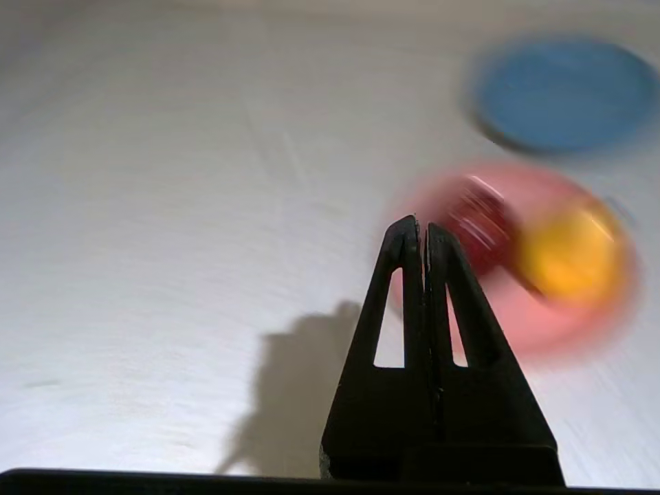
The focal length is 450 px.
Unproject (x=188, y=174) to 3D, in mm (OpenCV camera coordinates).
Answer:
(-147, -76, 488)

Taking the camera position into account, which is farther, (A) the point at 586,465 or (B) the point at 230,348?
(B) the point at 230,348

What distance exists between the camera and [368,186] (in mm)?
438

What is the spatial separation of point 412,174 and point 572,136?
0.561 feet

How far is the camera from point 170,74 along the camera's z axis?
1.979 feet

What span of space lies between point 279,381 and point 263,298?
75mm

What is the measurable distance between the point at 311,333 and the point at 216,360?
7.6cm

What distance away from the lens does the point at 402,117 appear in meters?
0.493

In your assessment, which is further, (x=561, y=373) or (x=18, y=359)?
(x=18, y=359)

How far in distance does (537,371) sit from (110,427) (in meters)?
0.313

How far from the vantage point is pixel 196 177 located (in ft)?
1.584

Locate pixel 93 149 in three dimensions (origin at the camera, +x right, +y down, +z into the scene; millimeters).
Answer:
(-270, -112, 540)

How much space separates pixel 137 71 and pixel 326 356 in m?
0.490

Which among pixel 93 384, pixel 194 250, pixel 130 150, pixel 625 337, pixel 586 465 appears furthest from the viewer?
pixel 130 150

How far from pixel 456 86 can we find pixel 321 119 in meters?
0.162

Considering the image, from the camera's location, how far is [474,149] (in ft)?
1.473

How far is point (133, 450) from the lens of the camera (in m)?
0.328

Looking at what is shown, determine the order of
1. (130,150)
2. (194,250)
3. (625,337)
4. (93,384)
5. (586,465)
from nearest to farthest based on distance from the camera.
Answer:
1. (586,465)
2. (625,337)
3. (93,384)
4. (194,250)
5. (130,150)

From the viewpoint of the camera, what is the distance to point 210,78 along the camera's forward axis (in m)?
0.586

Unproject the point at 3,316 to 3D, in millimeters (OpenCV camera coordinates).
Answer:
(-289, 62, 423)

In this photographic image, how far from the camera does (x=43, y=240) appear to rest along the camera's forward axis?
0.470 meters

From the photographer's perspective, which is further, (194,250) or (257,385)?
(194,250)

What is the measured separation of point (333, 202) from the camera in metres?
0.433
